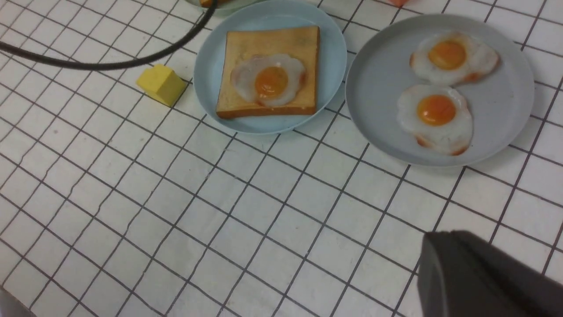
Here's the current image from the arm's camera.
Input: what depth is the plate at pixel (x=499, y=96) at
I need it in inches. Just the number.
Output: 16.5
Input: How far away does the toast at pixel (x=296, y=42) sit from the point where this was shot? I need it in inches. Just the number.
Output: 18.8
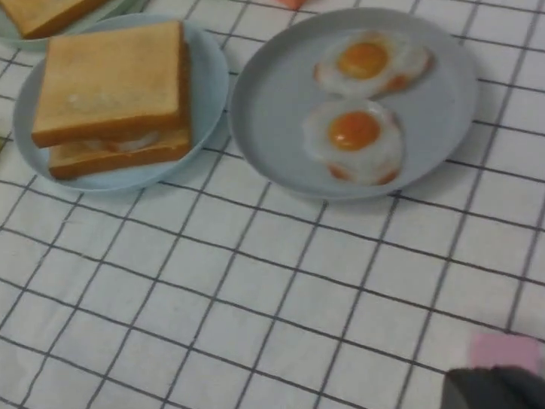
Input: what depth is the plate at pixel (x=277, y=94) at
I need it in inches. Just the number.
Output: 22.2
Input: How far away does the toast at pixel (x=109, y=98) sit from the point where this was shot? I need it in inches. Just the number.
Output: 21.3
